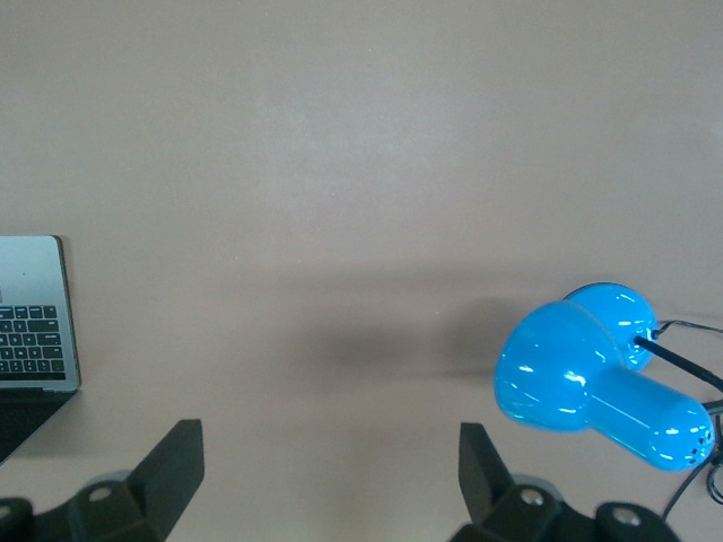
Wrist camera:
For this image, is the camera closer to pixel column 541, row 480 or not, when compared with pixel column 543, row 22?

no

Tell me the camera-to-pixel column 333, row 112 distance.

about 53.1 centimeters

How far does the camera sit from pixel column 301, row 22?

about 51.4 centimeters

